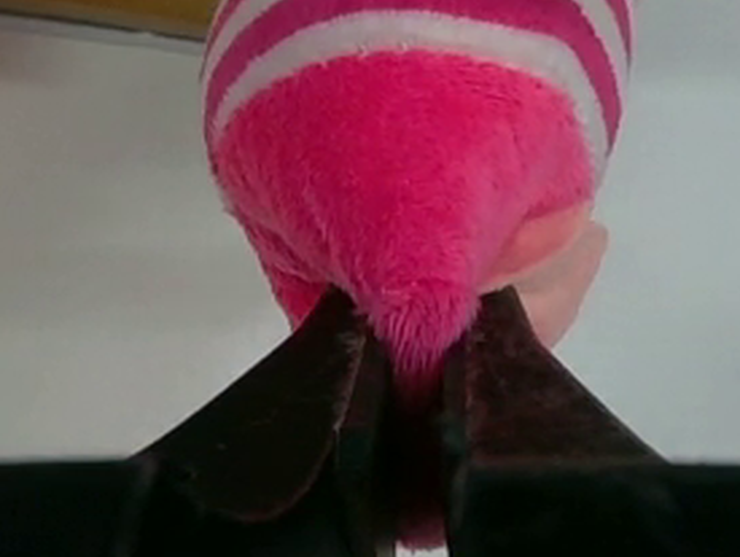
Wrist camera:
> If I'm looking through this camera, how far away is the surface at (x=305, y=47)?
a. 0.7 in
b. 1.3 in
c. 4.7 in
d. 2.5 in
c
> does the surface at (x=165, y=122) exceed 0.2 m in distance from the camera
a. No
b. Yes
b
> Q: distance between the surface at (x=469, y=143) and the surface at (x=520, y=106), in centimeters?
0.8 cm
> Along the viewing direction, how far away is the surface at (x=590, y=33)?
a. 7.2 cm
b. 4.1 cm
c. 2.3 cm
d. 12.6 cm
d
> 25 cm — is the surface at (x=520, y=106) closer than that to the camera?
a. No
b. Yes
b
